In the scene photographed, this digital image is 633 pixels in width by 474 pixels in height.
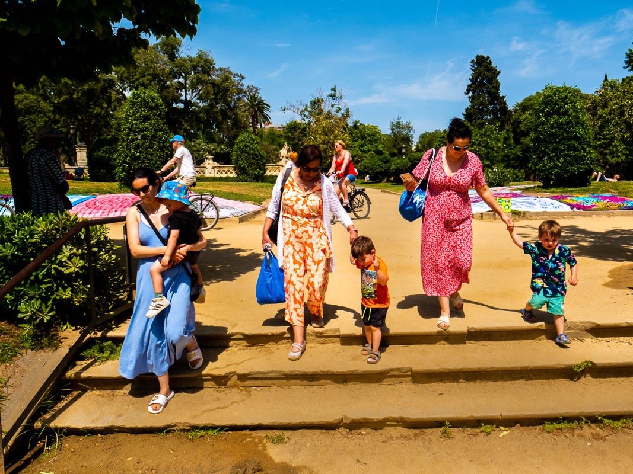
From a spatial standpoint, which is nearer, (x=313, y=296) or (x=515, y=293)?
(x=313, y=296)

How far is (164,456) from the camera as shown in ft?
11.2

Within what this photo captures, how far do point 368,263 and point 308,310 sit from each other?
1.30m

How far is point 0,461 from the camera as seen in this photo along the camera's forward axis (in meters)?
3.31

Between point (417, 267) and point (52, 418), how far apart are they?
16.4 feet

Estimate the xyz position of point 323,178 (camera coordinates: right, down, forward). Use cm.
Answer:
(7, -55, 444)

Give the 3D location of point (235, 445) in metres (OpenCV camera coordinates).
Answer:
(-0.59, 1.51, 3.49)

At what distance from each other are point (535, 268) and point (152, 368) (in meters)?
3.50

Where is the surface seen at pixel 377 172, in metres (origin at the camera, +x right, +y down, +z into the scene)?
(4.81, -5.15, 37.81)

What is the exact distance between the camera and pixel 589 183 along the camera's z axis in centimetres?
1858

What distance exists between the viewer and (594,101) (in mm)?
28479

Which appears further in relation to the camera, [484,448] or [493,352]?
[493,352]

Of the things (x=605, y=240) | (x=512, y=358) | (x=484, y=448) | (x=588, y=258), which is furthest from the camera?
(x=605, y=240)

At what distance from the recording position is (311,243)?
4394mm

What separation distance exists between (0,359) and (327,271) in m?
3.03

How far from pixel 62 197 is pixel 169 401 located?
346 cm

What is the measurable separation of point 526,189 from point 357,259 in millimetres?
16886

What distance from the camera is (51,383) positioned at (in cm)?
402

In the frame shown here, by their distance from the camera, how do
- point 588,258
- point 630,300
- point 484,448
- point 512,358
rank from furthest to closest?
point 588,258 → point 630,300 → point 512,358 → point 484,448

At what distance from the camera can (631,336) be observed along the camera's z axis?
4438 millimetres

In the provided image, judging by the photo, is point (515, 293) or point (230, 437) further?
point (515, 293)

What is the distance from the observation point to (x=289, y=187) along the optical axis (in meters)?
4.37

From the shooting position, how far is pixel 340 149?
33.8ft
